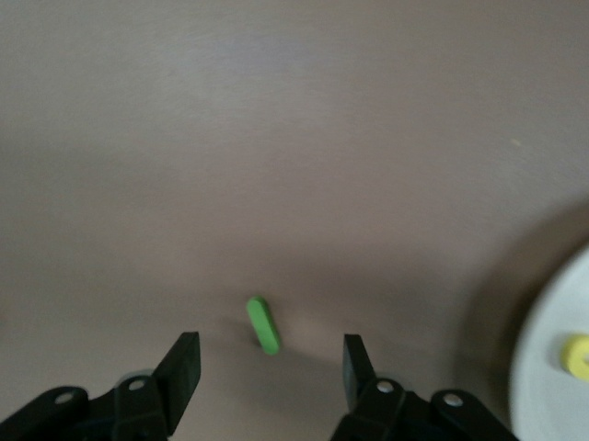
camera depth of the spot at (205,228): 0.196 m
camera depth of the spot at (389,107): 0.184 m
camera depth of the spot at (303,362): 0.202 m
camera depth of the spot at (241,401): 0.207 m
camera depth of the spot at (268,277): 0.197 m
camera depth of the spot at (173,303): 0.202 m
